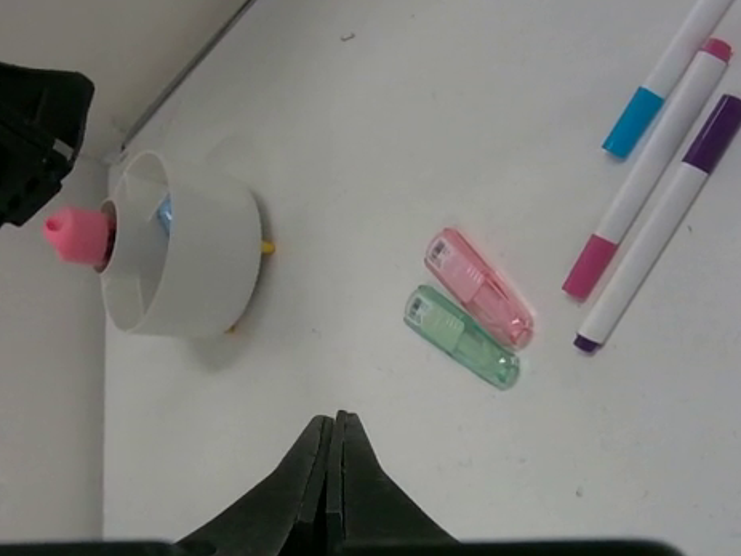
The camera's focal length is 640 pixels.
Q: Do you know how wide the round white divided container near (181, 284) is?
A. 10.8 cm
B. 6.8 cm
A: A
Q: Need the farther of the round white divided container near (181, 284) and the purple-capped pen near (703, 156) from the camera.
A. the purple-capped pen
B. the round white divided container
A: B
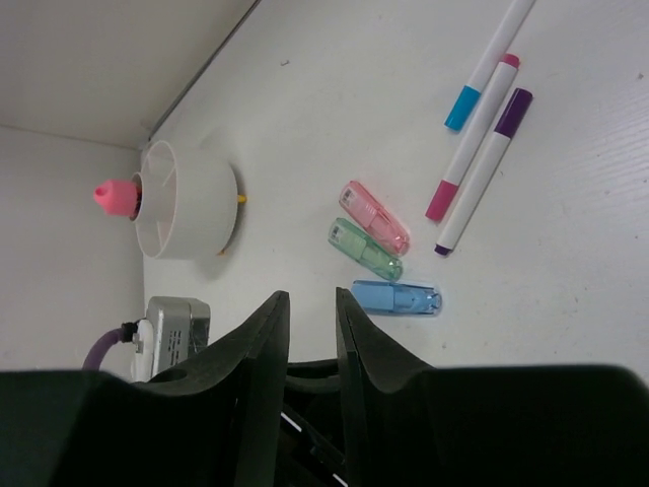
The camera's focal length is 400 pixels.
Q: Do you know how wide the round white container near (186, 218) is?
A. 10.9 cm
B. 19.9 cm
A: A
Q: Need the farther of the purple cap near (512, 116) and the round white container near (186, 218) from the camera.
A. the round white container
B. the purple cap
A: A
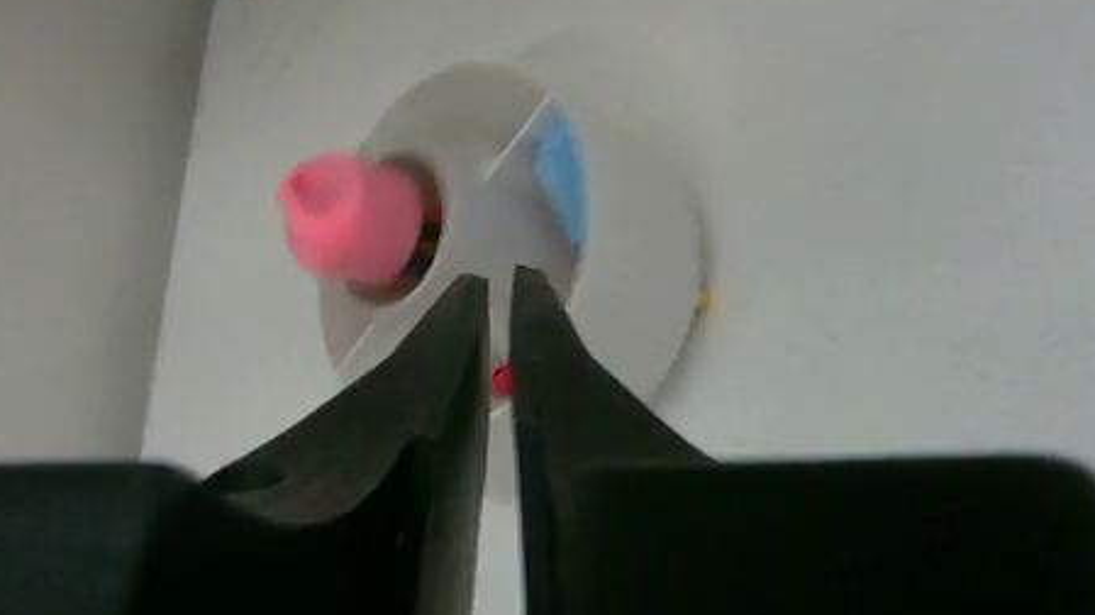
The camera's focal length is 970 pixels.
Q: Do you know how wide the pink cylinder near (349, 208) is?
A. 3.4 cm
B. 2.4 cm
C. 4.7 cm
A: C
